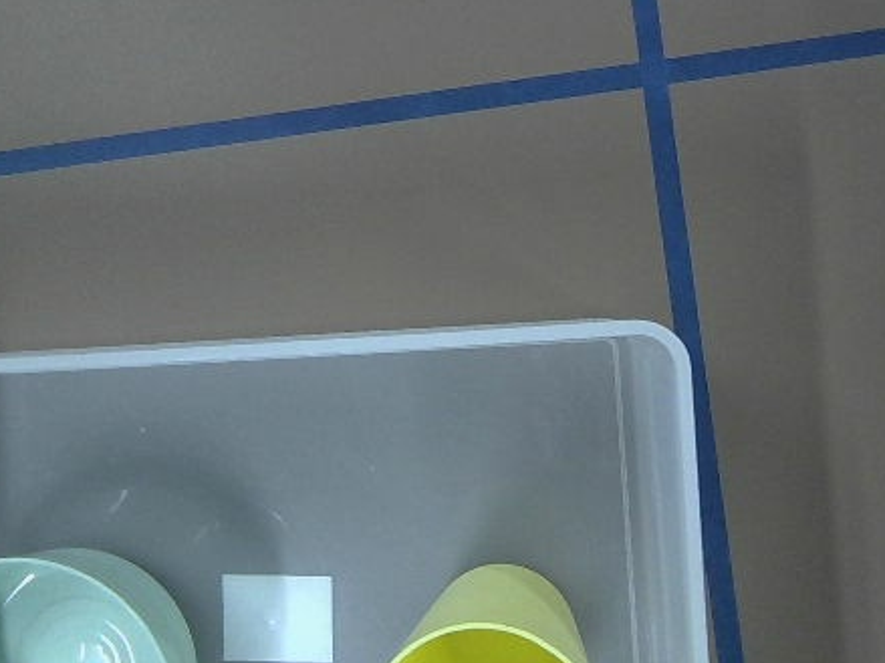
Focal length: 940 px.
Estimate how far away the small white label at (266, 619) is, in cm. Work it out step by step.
Physical size ~ 4.6 cm
Edges: (222, 619), (333, 619)
Apparent size = 333 - 222 = 111 px
Depth = focal length * physical size / apparent size = 940 * 4.6 / 111 = 39.0 cm
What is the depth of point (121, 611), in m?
0.381
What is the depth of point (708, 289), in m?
0.364
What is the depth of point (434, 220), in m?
0.372
